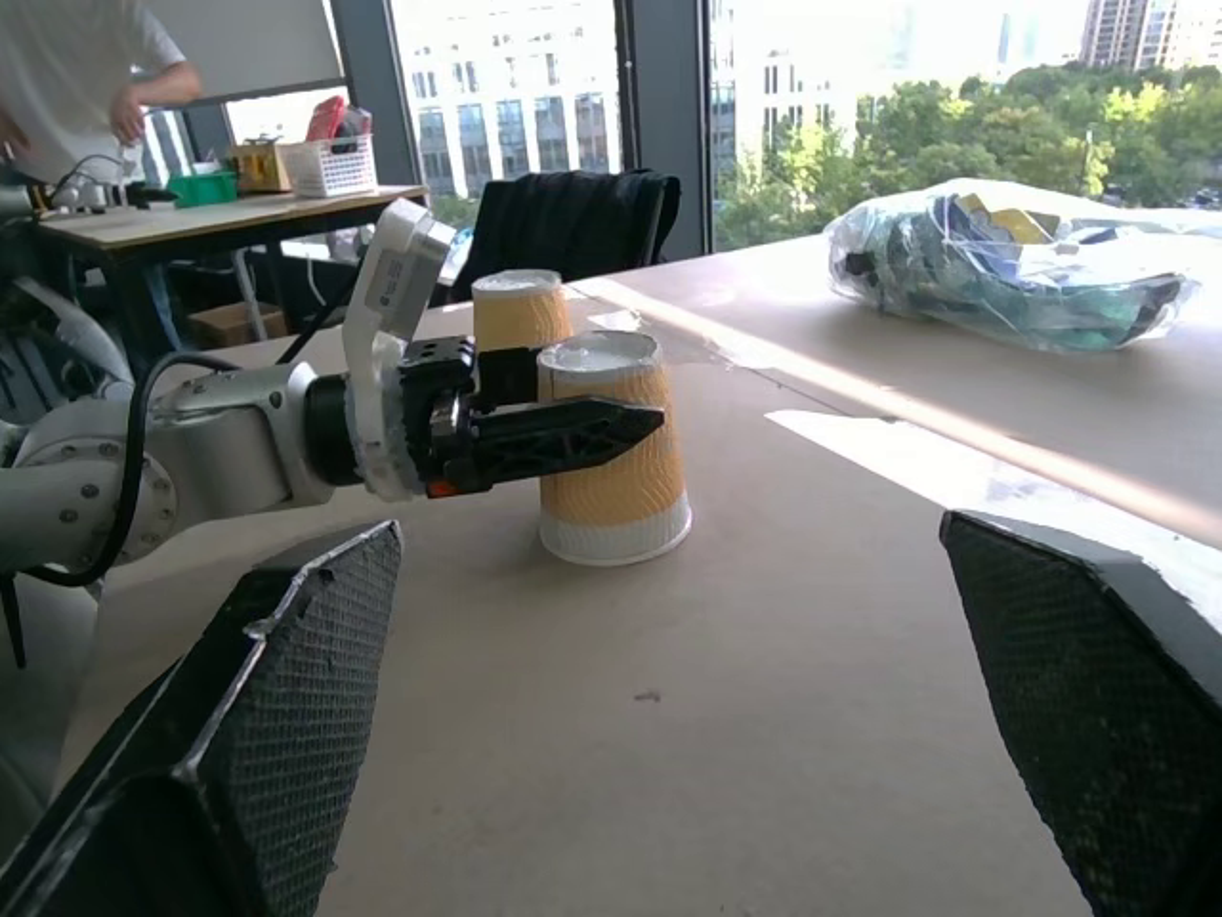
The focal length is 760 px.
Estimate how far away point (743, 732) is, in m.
0.23
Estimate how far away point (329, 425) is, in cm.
30.1
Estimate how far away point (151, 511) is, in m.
0.28
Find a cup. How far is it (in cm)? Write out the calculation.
Position in the image: (520, 304)
Endpoints: (474, 314), (565, 304)
Span in pixels = sqrt((565 - 474)^2 + (314 - 304)^2) = 92 px
Real span ≈ 5.5 cm
Depth = focal length * real span / span in pixels = 760 * 5.5 / 92 = 45.4 cm
